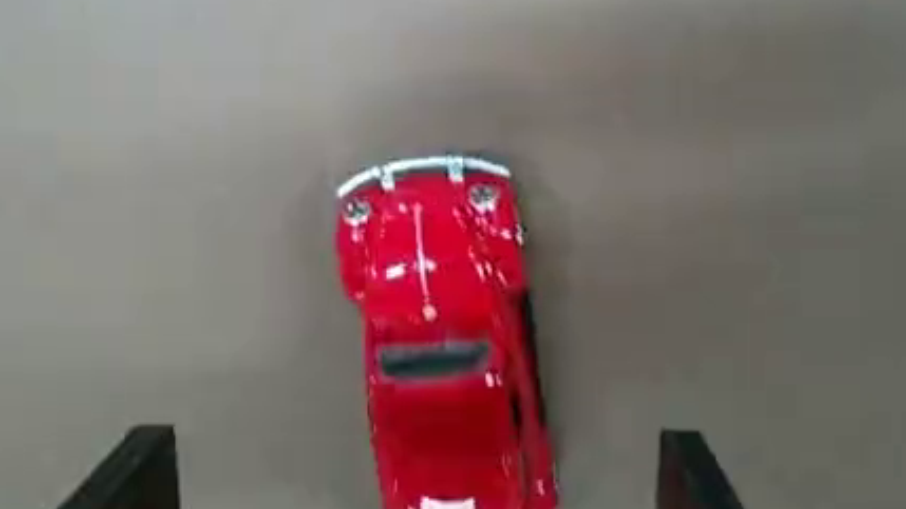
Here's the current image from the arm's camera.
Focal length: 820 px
[request] What forward advance puts the fingertips level with the car at [436, 368]?
A: 25 cm B: 6 cm C: 3 cm D: 12 cm
[reply] C: 3 cm
